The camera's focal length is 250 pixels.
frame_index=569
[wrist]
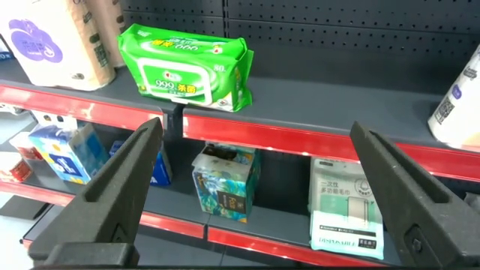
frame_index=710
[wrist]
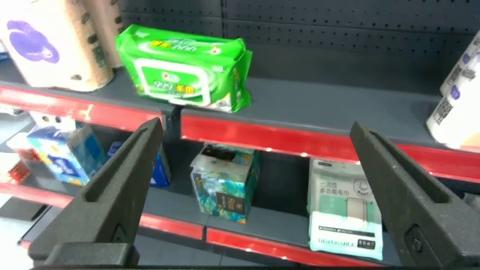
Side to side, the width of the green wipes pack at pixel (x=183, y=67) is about 4.3 inches.
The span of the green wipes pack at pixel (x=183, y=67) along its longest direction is 7.5 inches.
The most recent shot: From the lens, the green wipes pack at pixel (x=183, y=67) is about 13.7 inches away.
